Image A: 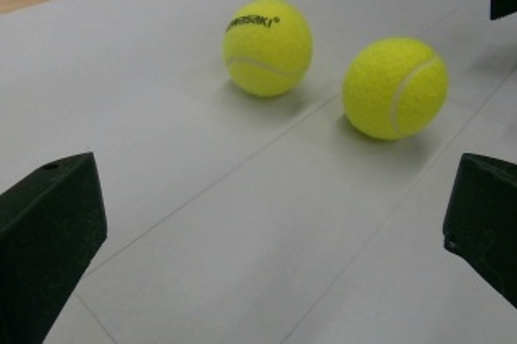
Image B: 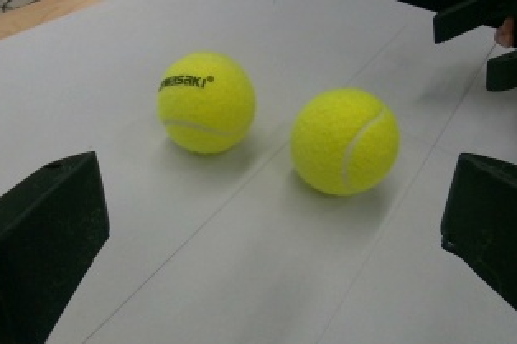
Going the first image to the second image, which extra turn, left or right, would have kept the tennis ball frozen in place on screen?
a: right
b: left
b
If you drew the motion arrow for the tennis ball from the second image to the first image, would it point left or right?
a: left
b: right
b
